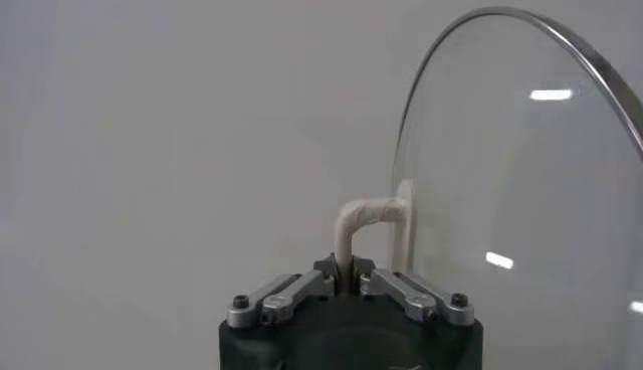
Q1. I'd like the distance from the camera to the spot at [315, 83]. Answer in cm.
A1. 50.8 cm

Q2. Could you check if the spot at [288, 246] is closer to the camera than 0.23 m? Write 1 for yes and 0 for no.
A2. 0

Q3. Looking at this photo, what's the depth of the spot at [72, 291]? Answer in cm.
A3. 56.7 cm

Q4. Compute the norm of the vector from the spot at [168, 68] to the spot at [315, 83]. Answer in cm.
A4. 25.3 cm

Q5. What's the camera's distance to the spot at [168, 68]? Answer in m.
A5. 0.547 m

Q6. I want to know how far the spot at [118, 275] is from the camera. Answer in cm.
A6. 56.3 cm

